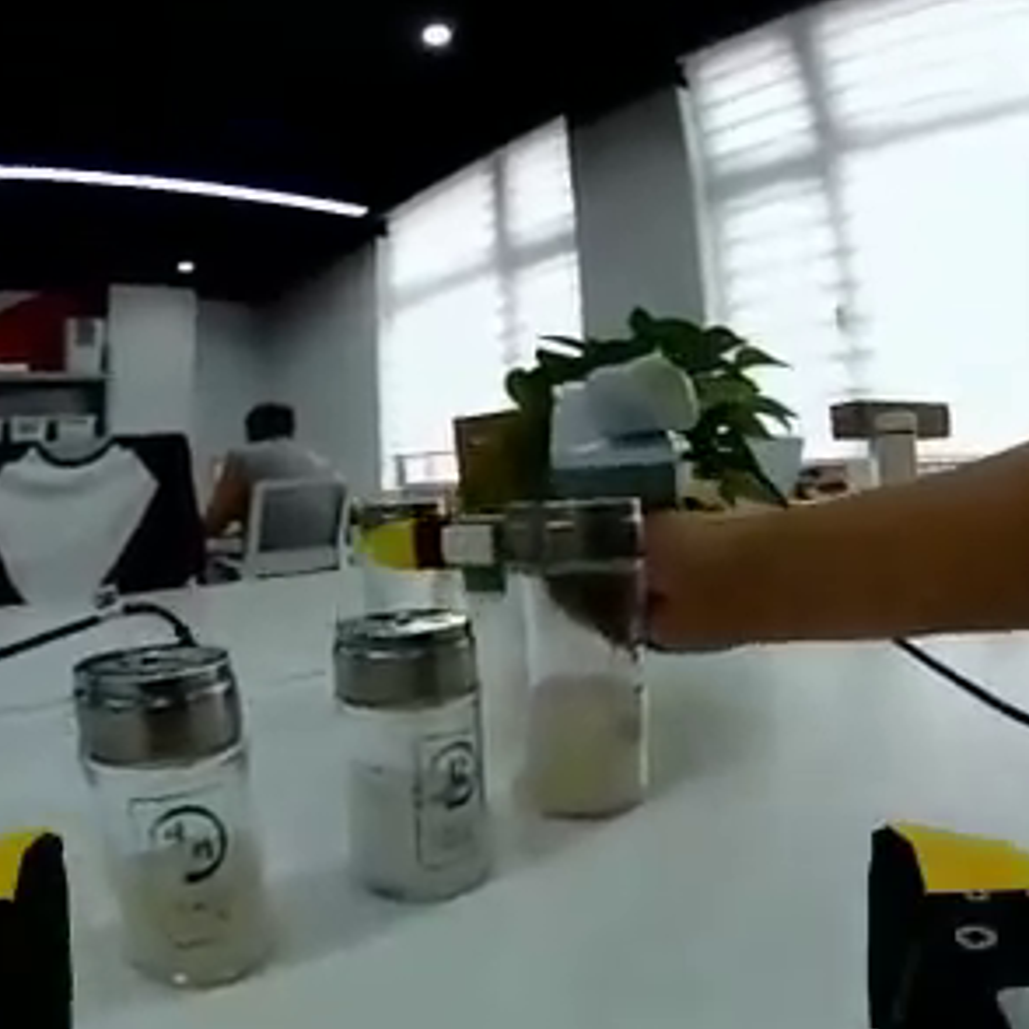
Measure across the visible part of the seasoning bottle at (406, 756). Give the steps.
Actual size ≈ 4.1 cm
Opposite edges: (349, 762), (481, 750)
Apparent size = √((481 - 349)² + (762 - 750)²) = 133 px
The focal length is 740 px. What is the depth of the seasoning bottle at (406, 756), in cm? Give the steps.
Distance from the camera = focal length × actual size / apparent size = 740 × 4.1 / 133 = 22.8 cm
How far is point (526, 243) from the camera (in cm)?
345.4
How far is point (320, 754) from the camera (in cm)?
35.3
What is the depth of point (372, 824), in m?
0.213
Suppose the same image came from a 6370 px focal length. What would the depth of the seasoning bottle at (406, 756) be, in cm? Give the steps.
Distance from the camera = focal length × actual size / apparent size = 6370 × 4.1 / 133 = 196.4 cm
